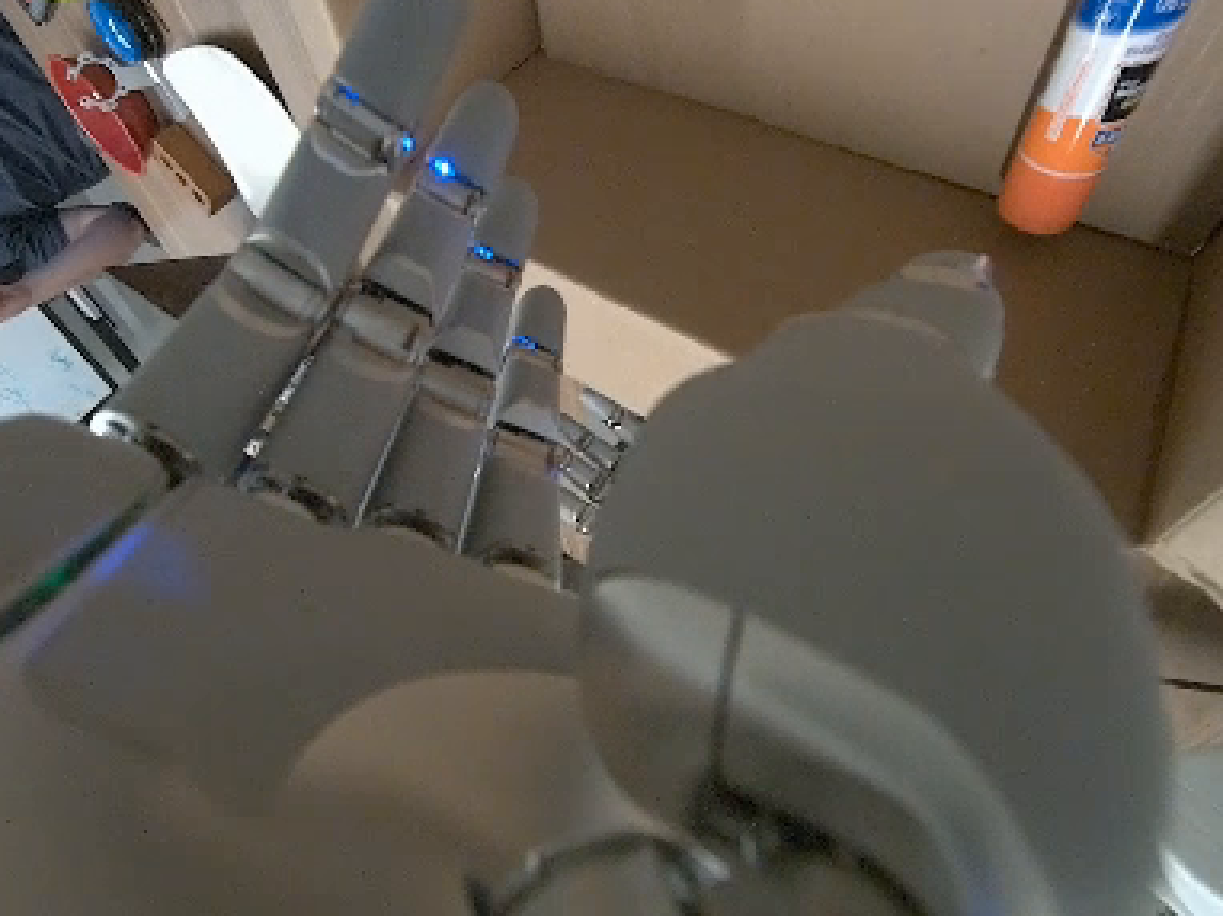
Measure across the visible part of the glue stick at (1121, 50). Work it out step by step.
True size ≈ 2.9 cm
Edges: (1070, 23), (1157, 70)
Apparent size = √((1157 − 1070)² + (70 − 23)²) = 99 px
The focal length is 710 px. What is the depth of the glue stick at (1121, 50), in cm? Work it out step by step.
Distance from the camera = focal length × true size / apparent size = 710 × 2.9 / 99 = 20.8 cm
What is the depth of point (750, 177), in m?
0.32
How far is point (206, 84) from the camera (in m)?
0.73
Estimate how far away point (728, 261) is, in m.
0.29
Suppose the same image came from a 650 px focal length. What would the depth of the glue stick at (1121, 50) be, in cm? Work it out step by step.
Distance from the camera = focal length × true size / apparent size = 650 × 2.9 / 99 = 19.0 cm
